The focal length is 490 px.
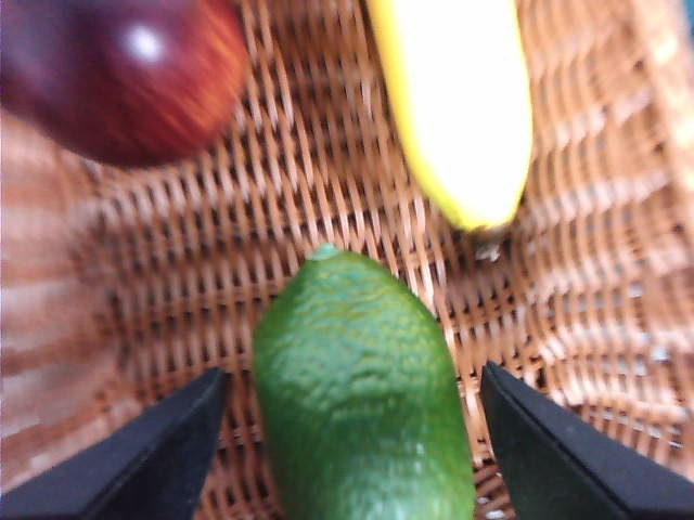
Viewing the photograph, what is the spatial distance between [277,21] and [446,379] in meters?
0.129

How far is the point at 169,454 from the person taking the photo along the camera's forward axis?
3.64 inches

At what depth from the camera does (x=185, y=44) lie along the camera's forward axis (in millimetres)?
113

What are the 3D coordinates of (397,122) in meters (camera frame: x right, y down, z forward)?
(0.012, -0.041, 0.145)

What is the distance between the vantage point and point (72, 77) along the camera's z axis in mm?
107

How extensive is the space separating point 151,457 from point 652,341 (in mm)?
122

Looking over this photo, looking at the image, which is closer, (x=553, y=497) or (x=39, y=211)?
(x=553, y=497)

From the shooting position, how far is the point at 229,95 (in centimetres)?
13.0

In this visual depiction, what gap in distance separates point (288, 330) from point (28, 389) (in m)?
0.070

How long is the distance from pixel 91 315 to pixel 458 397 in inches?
4.30

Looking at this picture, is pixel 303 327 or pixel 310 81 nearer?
pixel 303 327

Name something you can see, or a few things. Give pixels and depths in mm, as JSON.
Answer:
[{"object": "wicker basket", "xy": [607, 272], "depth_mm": 137}, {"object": "banana", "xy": [455, 98], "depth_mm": 132}, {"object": "dark red round fruit", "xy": [120, 76], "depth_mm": 109}, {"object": "avocado", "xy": [358, 402], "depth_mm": 103}]

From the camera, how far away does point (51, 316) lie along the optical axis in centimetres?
13.6

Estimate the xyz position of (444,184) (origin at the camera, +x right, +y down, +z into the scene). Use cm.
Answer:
(2.5, -2.1, 13.7)

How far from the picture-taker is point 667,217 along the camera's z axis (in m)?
0.121

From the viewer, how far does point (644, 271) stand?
128mm

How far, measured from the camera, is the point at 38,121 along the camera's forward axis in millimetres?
117

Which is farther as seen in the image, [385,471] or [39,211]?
[39,211]
